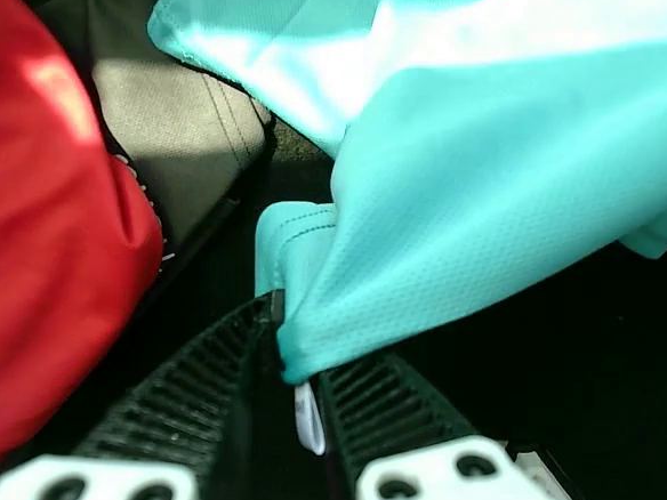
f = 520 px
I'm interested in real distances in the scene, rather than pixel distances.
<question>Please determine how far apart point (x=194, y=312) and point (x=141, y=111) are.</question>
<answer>0.104 metres.</answer>
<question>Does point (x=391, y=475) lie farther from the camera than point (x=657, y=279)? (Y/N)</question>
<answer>N.</answer>
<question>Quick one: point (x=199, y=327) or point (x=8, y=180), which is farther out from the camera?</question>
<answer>Point (x=199, y=327).</answer>
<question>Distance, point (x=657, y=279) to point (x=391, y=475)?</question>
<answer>0.221 metres.</answer>
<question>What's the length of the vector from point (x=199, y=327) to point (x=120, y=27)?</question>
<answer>0.153 metres.</answer>
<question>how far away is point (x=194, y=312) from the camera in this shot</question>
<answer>0.274 metres.</answer>
